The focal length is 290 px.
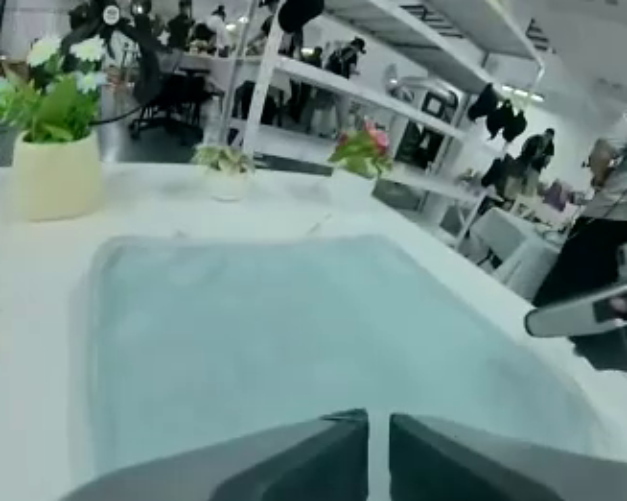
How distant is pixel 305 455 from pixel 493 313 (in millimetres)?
334

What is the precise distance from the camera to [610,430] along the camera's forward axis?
15.8 centimetres

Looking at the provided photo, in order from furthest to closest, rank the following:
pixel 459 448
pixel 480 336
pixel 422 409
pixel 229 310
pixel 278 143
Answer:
pixel 278 143 > pixel 480 336 > pixel 229 310 > pixel 422 409 > pixel 459 448

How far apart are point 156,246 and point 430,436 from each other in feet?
0.922

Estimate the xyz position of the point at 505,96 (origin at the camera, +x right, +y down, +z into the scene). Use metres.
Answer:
(1.295, -1.135, 1.652)

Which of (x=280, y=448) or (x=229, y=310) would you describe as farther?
(x=229, y=310)

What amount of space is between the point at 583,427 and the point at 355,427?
0.260m

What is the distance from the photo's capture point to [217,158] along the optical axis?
14.59 inches

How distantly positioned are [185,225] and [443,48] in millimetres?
1708

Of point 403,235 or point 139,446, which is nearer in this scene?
point 139,446

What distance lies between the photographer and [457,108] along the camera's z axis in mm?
2314

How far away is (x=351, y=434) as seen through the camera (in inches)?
3.42

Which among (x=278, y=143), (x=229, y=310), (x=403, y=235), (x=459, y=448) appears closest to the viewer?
(x=459, y=448)

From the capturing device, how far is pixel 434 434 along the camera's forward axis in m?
0.075

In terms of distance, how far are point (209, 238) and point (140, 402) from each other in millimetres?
193

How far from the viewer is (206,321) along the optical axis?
0.209 metres

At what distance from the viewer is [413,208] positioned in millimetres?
2881

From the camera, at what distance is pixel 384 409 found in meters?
0.170

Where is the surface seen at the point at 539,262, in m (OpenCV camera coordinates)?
(1.185, 0.041, 1.236)

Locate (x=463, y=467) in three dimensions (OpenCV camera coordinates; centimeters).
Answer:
(3.7, 5.7, 5.7)

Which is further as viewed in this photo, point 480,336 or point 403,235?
point 403,235

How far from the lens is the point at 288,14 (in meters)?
0.970

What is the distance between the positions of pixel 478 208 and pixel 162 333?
259.4 cm
